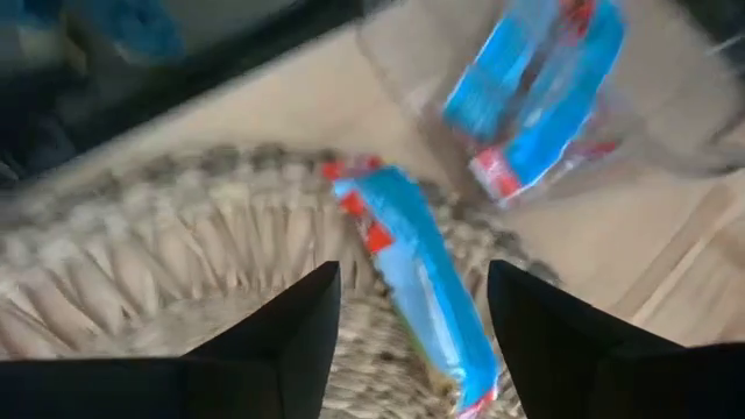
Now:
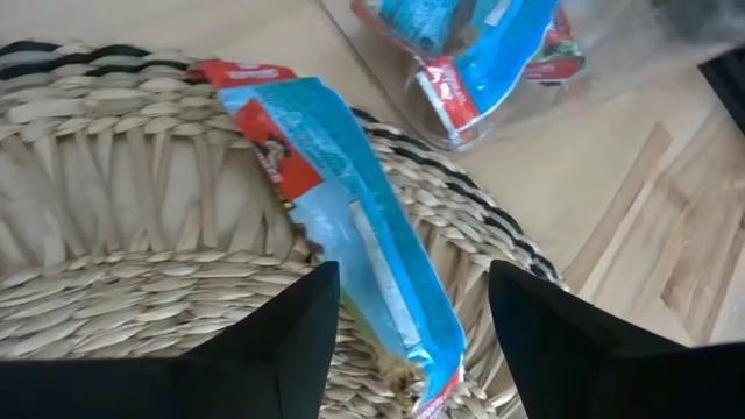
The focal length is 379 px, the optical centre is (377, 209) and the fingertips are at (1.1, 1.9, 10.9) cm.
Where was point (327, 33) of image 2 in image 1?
[406, 126]
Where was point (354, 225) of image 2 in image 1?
[416, 273]
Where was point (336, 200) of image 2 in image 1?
[404, 256]
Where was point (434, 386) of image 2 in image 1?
[469, 397]
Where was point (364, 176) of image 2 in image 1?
[424, 241]
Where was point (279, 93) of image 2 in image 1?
[370, 184]
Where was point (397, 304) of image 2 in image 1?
[443, 333]
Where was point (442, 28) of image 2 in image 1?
[492, 126]
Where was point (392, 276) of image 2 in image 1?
[441, 311]
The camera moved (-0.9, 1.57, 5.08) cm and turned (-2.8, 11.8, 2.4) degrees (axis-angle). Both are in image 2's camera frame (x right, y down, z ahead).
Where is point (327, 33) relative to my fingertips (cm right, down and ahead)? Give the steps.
In image 1: (406, 126)
Lens distortion: small
Corrected for the turn = (406, 126) rotated by (2.8, -11.8, -2.4) degrees = (324, 106)
Disparity in y = 106 - 33 = 73 px
Pixels from centre = 106 - 209 = -103 px
Depth = (focal length × move down - pixels from centre × move ahead) / disparity = (379 × 1.57 - (-103) × 5.08) / 73 = (595.03 - (-523.24)) / 73 = 1118.27 / 73 = 15.3 cm
Right of the camera = (x - centre x) × depth / focal length = (327 - 377) × 15.3 / 379 = -2.0 cm
Down from the camera = (y - centre y) × depth / focal length = (33 - 209) × 15.3 / 379 = -7.1 cm
From the fingertips = (right, down, depth) - fingertips = (-2.0, -7.1, 15.3) - (1.1, 1.9, 10.9) = (-3.1, -9.0, 4.4) cm
If I closed now, would that point be between the fingertips? no
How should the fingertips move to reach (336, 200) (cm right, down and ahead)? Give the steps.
In image 1: (404, 256)
Lens distortion: small
Corrected for the turn = (404, 256) rotated by (2.8, -11.8, -2.4) degrees = (327, 238)
Disparity in y = 238 - 200 = 38 px
Pixels from centre = 238 - 209 = 29 px
Depth = (focal length × move down - pixels from centre × move ahead) / disparity = (379 × 1.57 - 29 × 5.08) / 38 = (595.03 - 147.32) / 38 = 447.71 / 38 = 11.8 cm
Right of the camera = (x - centre x) × depth / focal length = (336 - 377) × 11.8 / 379 = -1.3 cm
Down from the camera = (y - centre y) × depth / focal length = (200 - 209) × 11.8 / 379 = -0.3 cm
From the fingertips = (right, down, depth) - fingertips = (-1.3, -0.3, 11.8) - (1.1, 1.9, 10.9) = (-2.4, -2.2, 0.9) cm
If I closed now, would that point be between the fingertips? no
